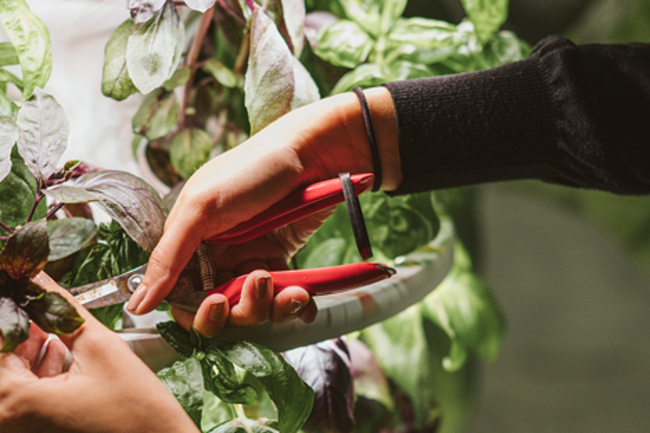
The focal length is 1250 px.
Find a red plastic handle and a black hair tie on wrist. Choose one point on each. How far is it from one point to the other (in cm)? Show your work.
Red plastic handle: at (313, 279), depth ≈ 62.4 cm
Black hair tie on wrist: at (370, 138), depth ≈ 70.2 cm
Difference in the image plane ≈ 9.2 cm
Depth difference = 70.2 − 62.4 = 7.8 cm
Total distance = √(difference in the image plane² + depth difference²) = √(9.2² + 7.8²) = 12.1 cm
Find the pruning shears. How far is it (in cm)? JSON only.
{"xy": [248, 232], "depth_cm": 66.0}
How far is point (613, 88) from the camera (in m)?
0.73
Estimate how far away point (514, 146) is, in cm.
73.8
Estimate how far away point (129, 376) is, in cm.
57.6
